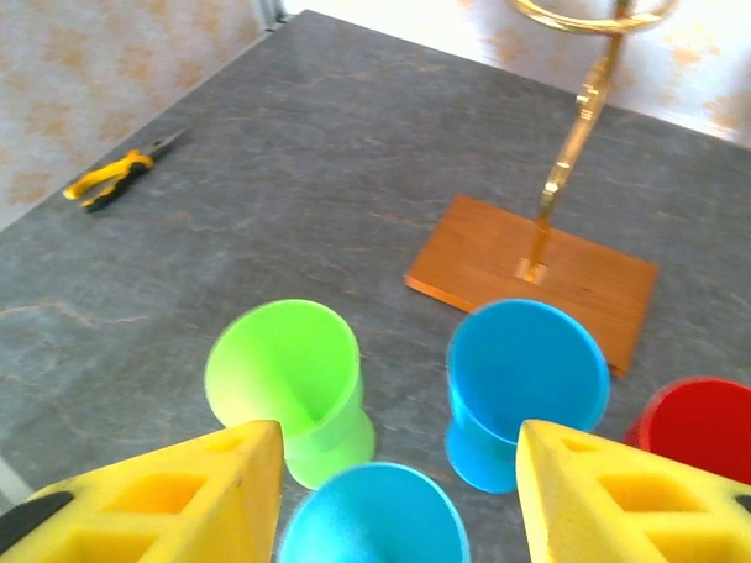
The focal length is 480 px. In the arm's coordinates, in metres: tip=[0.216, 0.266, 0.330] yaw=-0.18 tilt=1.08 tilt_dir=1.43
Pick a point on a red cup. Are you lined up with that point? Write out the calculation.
Red cup: at (709, 424)
Where the gripper would land if lowered vertically: (428, 549)
Gap right in the image: about 0.154 m
Gap up in the image: about 0.055 m
Image right, in the arm's axes = (cos(yaw), sin(yaw)) = (cos(-0.18), sin(-0.18)) = (0.984, -0.179)
Image up, in the arm's axes = (-sin(yaw), cos(yaw)) = (0.179, 0.984)
Move = gap right * image right + gap up * image up = 0.154 * (0.984, -0.179) + 0.055 * (0.179, 0.984) = (0.161, 0.027) m
Goal = tip + move = (0.216, 0.266) + (0.161, 0.027) = (0.377, 0.293) m
Length of the move = sqrt(0.161^2 + 0.027^2) = 0.163 m
Lined up (within 0.02 m)? 0.163 >= 0.02, so no
